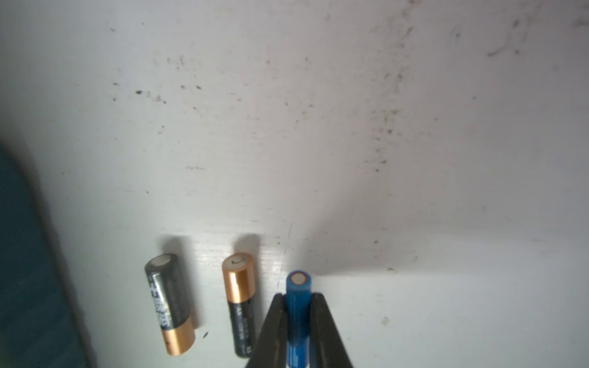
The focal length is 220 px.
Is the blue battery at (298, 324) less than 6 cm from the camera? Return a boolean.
False
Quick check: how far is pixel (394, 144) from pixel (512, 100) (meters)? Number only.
0.04
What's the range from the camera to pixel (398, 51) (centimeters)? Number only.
8
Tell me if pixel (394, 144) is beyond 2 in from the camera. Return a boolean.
True
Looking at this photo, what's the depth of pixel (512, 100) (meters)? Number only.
0.08
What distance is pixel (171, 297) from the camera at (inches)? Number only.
4
